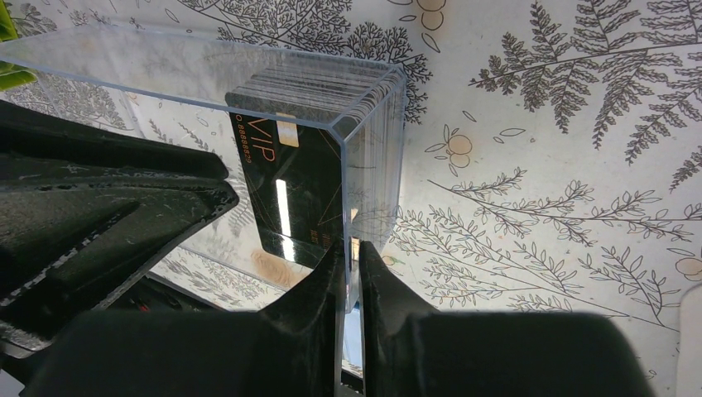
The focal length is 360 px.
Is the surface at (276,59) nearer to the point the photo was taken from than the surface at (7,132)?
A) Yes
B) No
B
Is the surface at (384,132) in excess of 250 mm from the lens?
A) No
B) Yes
A
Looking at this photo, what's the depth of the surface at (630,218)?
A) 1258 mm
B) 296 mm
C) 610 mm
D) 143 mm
D
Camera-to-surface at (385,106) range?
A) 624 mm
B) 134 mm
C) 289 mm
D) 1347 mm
B
